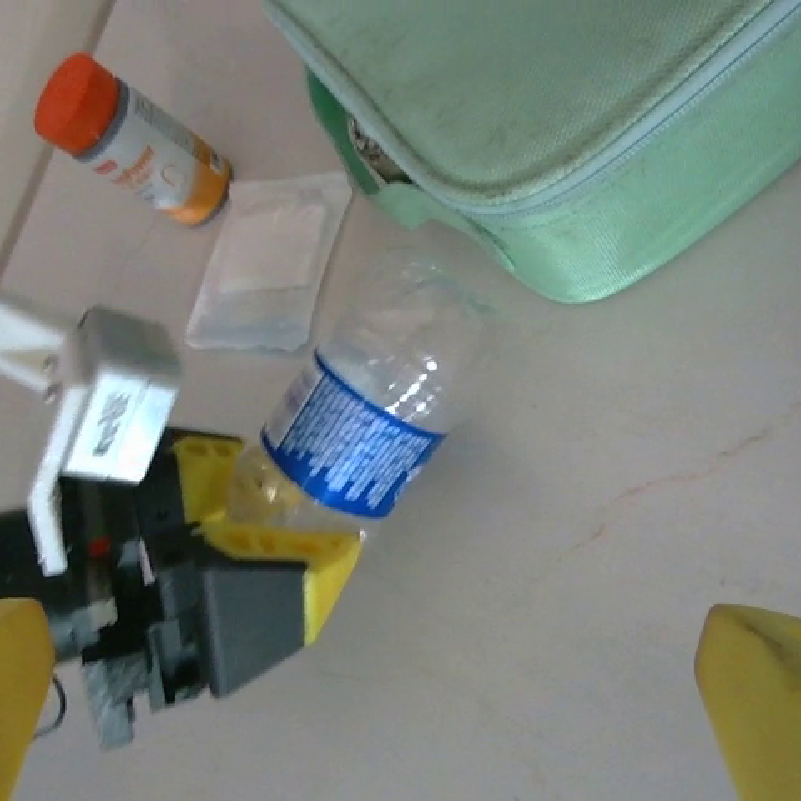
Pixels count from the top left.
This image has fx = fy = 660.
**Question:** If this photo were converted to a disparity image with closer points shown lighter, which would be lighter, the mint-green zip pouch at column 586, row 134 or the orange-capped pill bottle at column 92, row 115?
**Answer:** the mint-green zip pouch

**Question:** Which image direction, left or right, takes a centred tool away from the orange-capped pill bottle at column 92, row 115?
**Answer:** right

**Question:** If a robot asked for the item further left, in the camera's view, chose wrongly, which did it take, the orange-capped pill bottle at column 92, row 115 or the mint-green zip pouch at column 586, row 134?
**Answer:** the mint-green zip pouch

